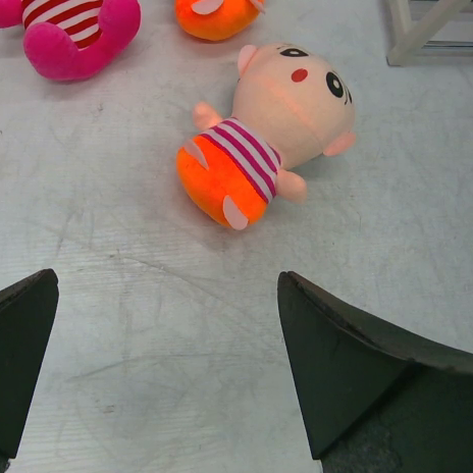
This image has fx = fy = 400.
Question: If the frame were rotated by one half-turn, where would the shelved pink doll at <79, 29> sit relative to the mid peach doll at <292, 116>, left or right?
Options: right | left
Answer: right

Question: Turning the picture a quarter turn clockwise, is the shelved pink doll at <79, 29> then below or above the mid peach doll at <292, 116>?
Options: above | below
Answer: above

Question: If you read the image row by row starting at the top edge, which of the mid peach doll at <292, 116> or the shelved pink doll at <79, 29> comes up first?
Options: the shelved pink doll | the mid peach doll
Answer: the shelved pink doll

